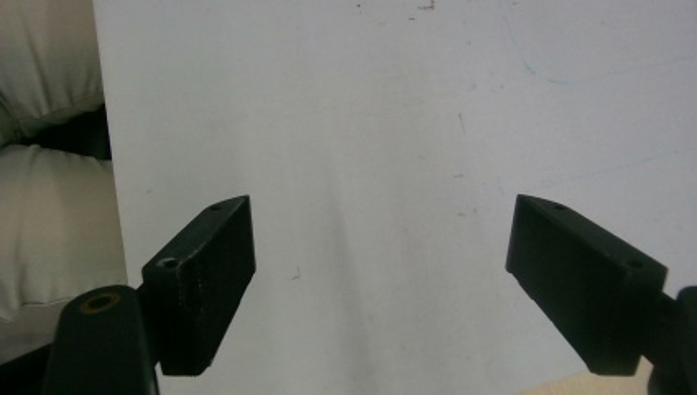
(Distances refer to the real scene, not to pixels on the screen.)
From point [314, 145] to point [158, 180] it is 4.1 inches.
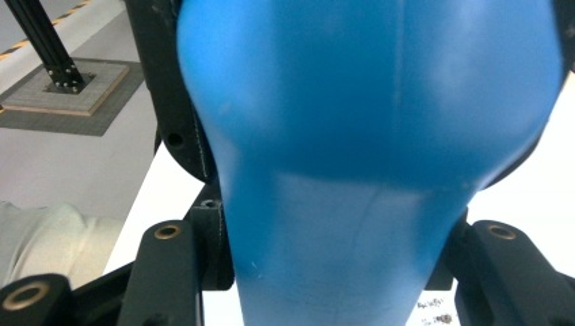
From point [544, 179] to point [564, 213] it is 1.6 inches.
